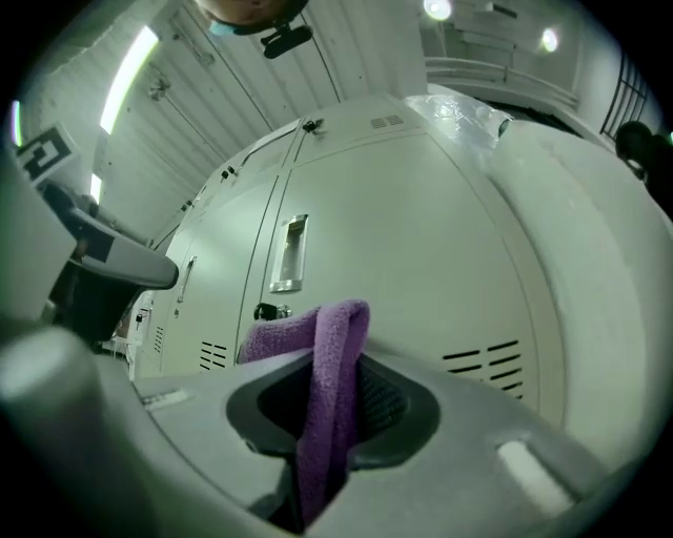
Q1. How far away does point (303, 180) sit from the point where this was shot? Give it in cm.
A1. 24.9 centimetres from the camera.

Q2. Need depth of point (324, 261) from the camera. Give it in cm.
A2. 16.7 centimetres from the camera.

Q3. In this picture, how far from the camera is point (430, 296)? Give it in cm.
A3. I'd estimate 11.9 centimetres.

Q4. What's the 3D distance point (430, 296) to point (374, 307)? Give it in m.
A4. It's about 0.047 metres.

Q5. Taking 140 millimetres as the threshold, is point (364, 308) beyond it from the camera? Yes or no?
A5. no

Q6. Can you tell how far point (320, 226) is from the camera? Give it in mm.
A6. 189 millimetres, roughly.

